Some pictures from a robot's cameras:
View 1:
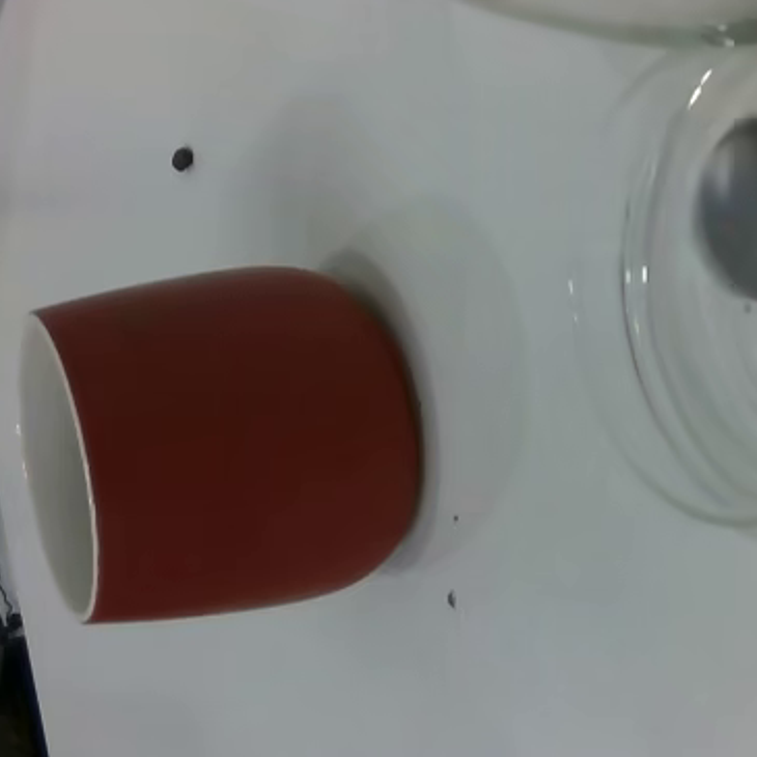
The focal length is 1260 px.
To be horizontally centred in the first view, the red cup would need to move right.
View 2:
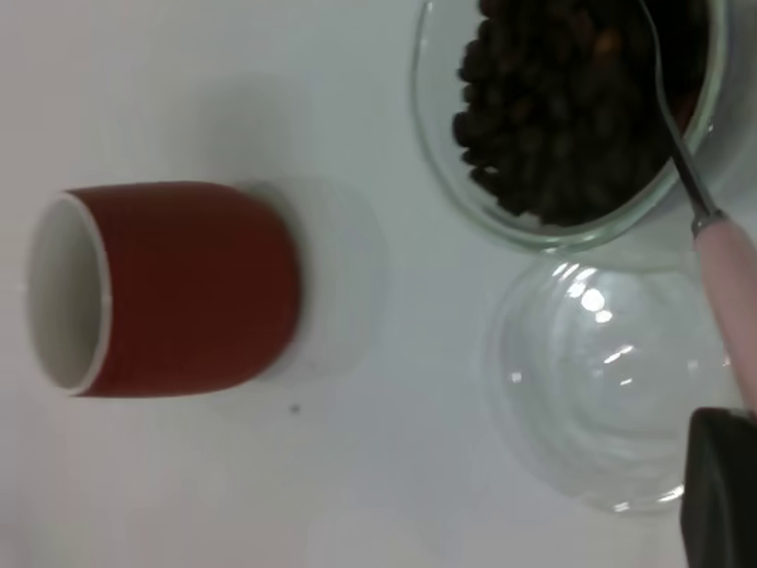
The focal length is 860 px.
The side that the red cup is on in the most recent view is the left.
